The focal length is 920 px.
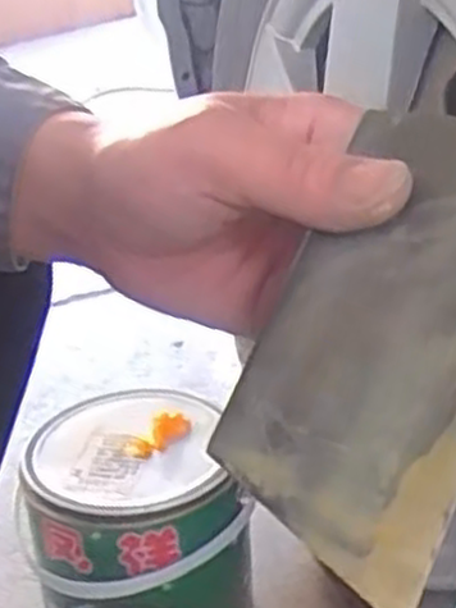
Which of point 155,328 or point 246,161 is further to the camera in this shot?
point 155,328

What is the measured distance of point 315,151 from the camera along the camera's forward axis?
259 millimetres

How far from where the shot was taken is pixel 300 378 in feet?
0.805

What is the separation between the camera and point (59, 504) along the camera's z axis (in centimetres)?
61.6

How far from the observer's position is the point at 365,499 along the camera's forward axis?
0.219 m

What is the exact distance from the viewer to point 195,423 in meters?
0.698

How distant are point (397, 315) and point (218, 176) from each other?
0.213ft

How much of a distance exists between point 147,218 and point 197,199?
20 mm

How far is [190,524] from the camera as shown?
66.8 cm

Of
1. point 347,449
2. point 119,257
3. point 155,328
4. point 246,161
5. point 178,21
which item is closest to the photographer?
point 347,449

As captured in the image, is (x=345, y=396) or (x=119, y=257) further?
(x=119, y=257)

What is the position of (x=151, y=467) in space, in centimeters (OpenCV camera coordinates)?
(-5.3, 11.5, 64.8)

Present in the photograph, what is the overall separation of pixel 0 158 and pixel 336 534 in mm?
184

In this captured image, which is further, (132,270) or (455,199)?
(132,270)

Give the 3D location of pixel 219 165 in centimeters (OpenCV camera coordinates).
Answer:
(-0.2, -3.8, 25.8)

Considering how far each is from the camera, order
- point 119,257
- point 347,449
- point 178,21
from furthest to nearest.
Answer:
point 178,21, point 119,257, point 347,449

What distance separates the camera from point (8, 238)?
33.8cm

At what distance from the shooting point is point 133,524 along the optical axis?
0.602 metres

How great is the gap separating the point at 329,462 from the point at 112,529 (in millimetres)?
403

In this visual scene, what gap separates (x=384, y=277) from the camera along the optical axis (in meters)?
0.245

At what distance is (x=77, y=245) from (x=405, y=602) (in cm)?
17.1

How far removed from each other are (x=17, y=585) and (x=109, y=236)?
565 mm

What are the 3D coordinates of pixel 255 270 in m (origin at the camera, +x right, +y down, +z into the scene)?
(0.010, -0.011, 0.312)
